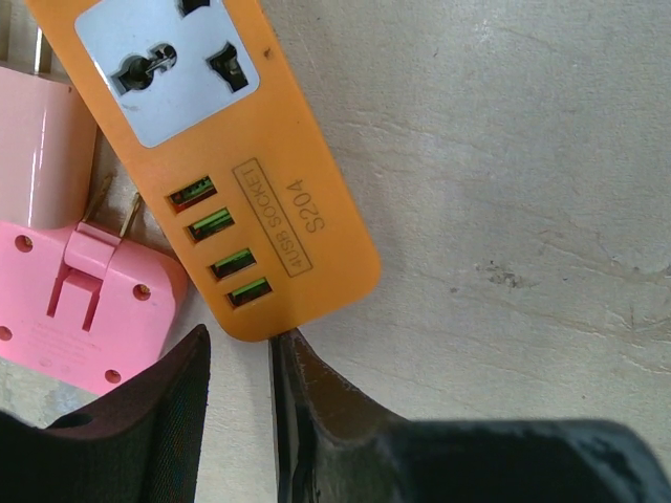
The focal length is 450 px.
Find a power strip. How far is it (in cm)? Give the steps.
Location: (175, 63)
Endpoints: (135, 183), (298, 86)
Size in the image = sqrt((298 - 135)^2 + (183 - 86)^2) = 190 px
True size: about 4.8 cm
Distance from the camera = focal length * true size / size in the image = 450 * 4.8 / 190 = 11.4 cm
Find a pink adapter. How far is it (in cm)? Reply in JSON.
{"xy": [79, 296], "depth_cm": 14.6}
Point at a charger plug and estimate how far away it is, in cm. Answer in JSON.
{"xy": [12, 126], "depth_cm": 11.8}
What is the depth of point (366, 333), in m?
0.16
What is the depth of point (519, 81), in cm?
13.1
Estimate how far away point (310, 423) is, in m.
0.07
